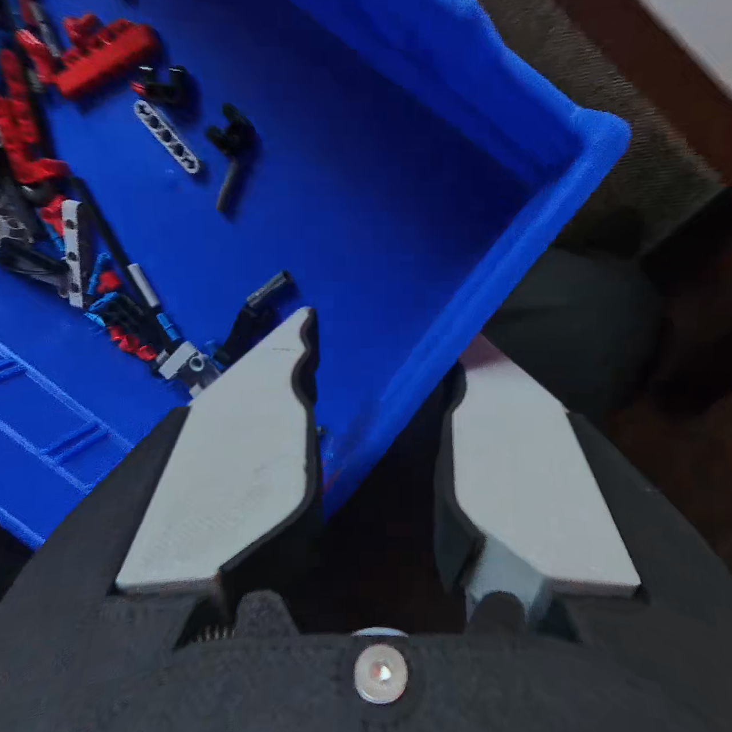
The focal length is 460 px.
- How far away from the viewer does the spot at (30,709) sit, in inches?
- About 2.0 inches
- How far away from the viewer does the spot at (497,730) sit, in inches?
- About 1.8 inches
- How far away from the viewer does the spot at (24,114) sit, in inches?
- About 9.1 inches
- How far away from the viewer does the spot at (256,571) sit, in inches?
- About 2.7 inches
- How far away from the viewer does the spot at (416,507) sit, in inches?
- About 9.0 inches
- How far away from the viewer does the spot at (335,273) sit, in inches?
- About 7.9 inches
